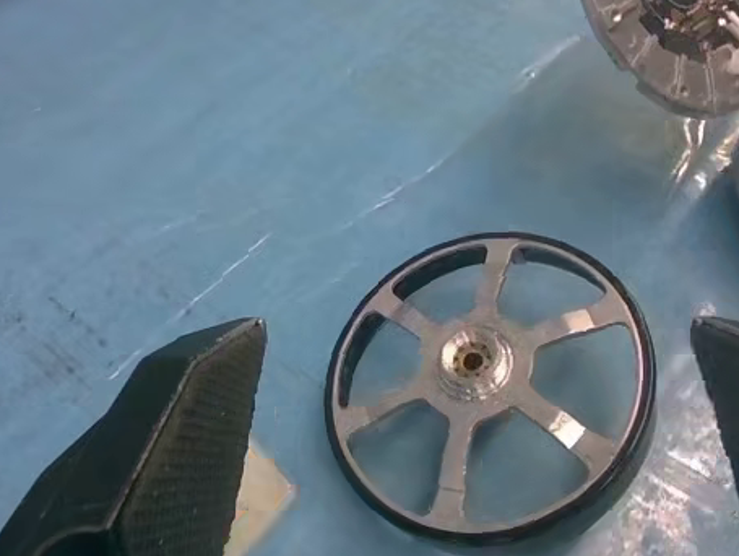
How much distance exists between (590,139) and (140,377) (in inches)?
7.93

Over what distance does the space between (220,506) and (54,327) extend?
15.5cm

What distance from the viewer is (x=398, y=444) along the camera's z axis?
17.5 cm

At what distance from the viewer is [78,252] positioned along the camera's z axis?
0.232 m

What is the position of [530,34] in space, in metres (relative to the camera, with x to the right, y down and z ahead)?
(0.070, -0.106, 0.274)

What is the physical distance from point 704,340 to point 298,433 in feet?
0.393

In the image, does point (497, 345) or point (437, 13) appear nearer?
point (497, 345)

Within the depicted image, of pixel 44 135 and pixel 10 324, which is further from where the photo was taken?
pixel 44 135

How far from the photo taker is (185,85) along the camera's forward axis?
27.9cm

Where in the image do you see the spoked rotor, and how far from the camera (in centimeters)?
(489,366), 15.7 centimeters

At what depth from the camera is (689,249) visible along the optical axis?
199mm

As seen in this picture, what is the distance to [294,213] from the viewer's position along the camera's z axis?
0.754 feet

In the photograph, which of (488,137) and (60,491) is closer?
(60,491)

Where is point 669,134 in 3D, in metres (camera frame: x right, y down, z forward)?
(0.111, -0.053, 0.230)

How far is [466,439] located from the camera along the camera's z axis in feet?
0.492

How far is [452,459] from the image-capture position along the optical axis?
148mm

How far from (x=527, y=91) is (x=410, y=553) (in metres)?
0.180

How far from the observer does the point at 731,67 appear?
18.7 cm
